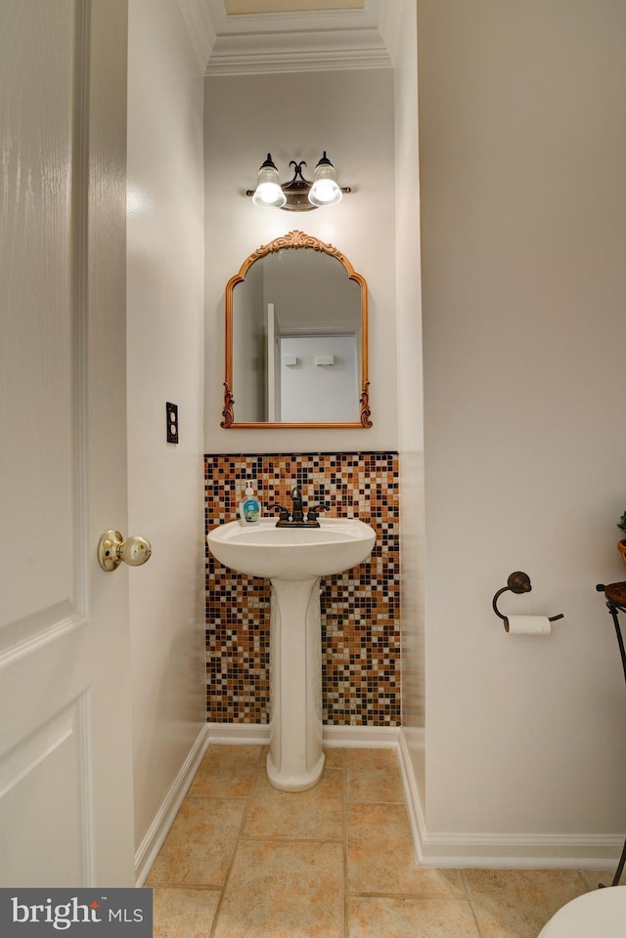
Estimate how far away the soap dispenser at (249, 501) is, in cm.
201.2
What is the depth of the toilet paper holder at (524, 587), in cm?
141.3
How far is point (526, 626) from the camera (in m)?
1.37
